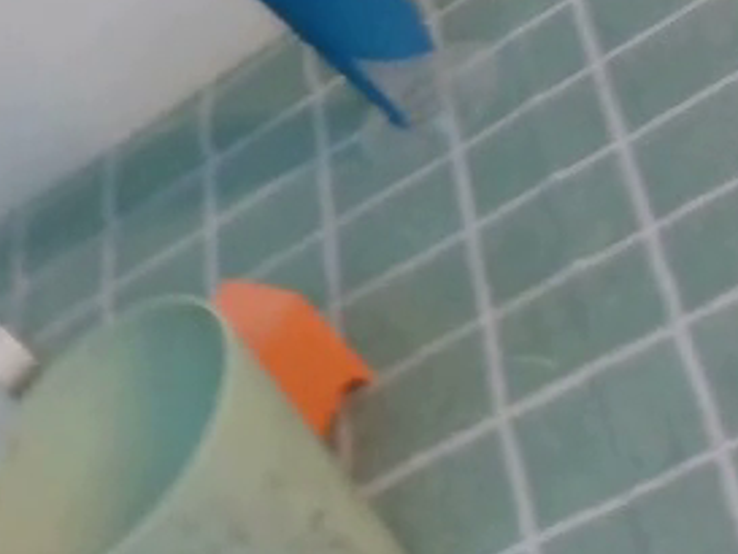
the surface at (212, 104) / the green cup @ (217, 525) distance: 33.0 cm
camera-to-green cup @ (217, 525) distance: 34.1 cm
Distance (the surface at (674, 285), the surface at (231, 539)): 14.4 cm
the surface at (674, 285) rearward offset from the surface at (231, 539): 8.2 cm
